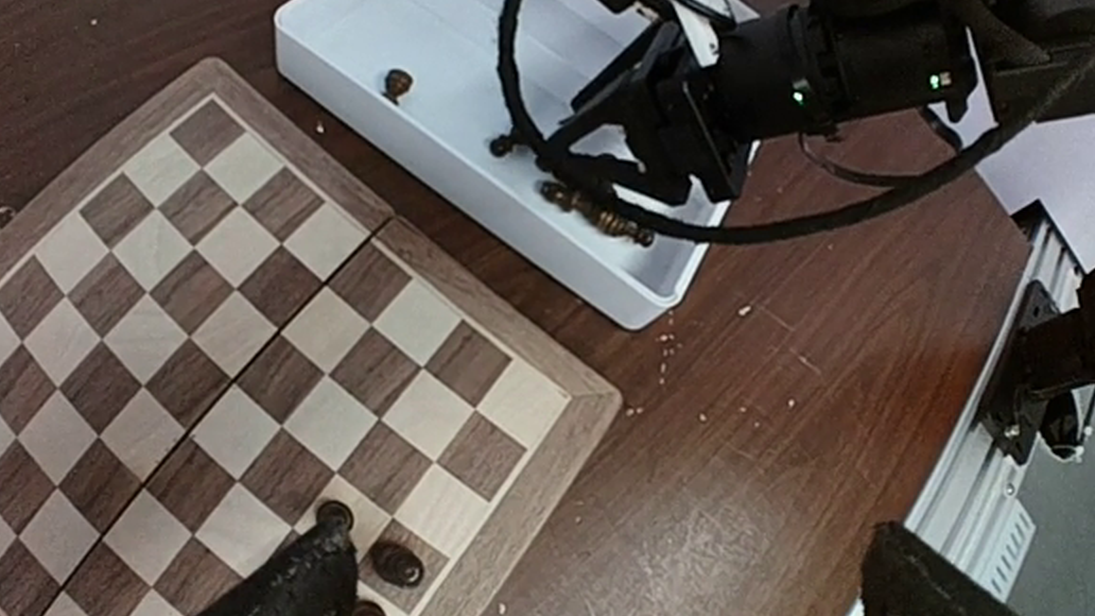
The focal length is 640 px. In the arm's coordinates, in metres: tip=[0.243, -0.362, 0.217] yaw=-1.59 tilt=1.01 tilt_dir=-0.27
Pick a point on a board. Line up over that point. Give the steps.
Board: pixel (229, 346)
Spot straight below the gripper: (449, 563)
Error right in the image ≈ -0.107 m
Error up in the image ≈ 0.077 m
Image right, in the arm's axes = (cos(yaw), sin(yaw)) = (cos(-1.59), sin(-1.59)) = (-0.019, -1.000)
Image up, in the arm's axes = (-sin(yaw), cos(yaw)) = (1.000, -0.019)
Move = error right × image right + error up × image up = -0.107 × (-0.019, -1.000) + 0.077 × (1.000, -0.019) = (0.079, 0.106) m
Goal = tip + move = (0.243, -0.362) + (0.079, 0.106) = (0.322, -0.256) m
Length of the move = √(0.079² + 0.106²) = 0.132 m
Lined up to begin with (within 0.02 m)? 0.132 ≥ 0.02, so no
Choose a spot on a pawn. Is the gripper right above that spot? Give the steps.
Pawn: pixel (396, 564)
Spot straight below the gripper: (449, 563)
Error right in the image ≈ -0.023 m
Error up in the image ≈ -0.002 m
Image right, in the arm's axes = (cos(yaw), sin(yaw)) = (cos(-1.59), sin(-1.59)) = (-0.019, -1.000)
Image up, in the arm's axes = (-sin(yaw), cos(yaw)) = (1.000, -0.019)
Move = error right × image right + error up × image up = -0.023 × (-0.019, -1.000) + (-0.002) × (1.000, -0.019) = (-0.002, 0.023) m
Goal = tip + move = (0.243, -0.362) + (-0.002, 0.023) = (0.241, -0.339) m
Length of the move = √((-0.002)² + 0.023²) = 0.023 m
Lined up (within 0.02 m)? 0.023 ≥ 0.02, so no
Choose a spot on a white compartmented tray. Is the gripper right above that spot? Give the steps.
White compartmented tray: pixel (413, 6)
Spot straight below the gripper: (449, 563)
Error right in the image ≈ -0.067 m
Error up in the image ≈ 0.323 m
Image right, in the arm's axes = (cos(yaw), sin(yaw)) = (cos(-1.59), sin(-1.59)) = (-0.019, -1.000)
Image up, in the arm's axes = (-sin(yaw), cos(yaw)) = (1.000, -0.019)
Move = error right × image right + error up × image up = -0.067 × (-0.019, -1.000) + 0.323 × (1.000, -0.019) = (0.324, 0.061) m
Goal = tip + move = (0.243, -0.362) + (0.324, 0.061) = (0.567, -0.301) m
Length of the move = √(0.324² + 0.061²) = 0.330 m
Lined up (within 0.02 m)? 0.330 ≥ 0.02, so no
